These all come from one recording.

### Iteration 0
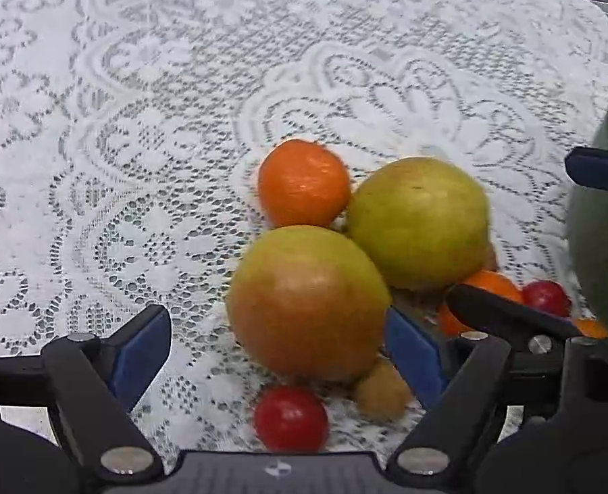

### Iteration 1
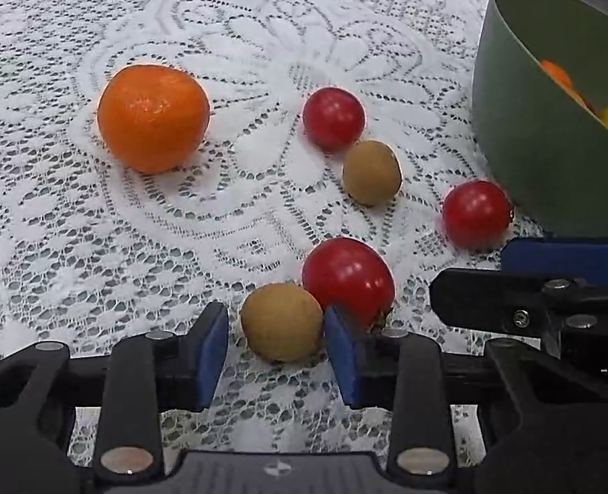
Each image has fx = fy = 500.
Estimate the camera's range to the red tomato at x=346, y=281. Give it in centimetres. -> 17.1 centimeters
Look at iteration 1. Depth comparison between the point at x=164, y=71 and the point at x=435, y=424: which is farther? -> the point at x=164, y=71
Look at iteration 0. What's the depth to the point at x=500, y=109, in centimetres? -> 37.1 centimeters
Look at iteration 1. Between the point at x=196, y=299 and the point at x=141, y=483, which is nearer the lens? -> the point at x=141, y=483
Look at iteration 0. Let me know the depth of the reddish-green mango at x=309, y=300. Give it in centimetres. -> 18.4 centimeters
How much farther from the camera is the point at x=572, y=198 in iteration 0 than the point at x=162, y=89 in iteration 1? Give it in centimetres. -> 9.6 centimeters
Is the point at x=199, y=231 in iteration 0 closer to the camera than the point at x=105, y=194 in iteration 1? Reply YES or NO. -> NO
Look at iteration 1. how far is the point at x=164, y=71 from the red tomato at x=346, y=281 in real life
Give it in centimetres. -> 11.1 centimeters
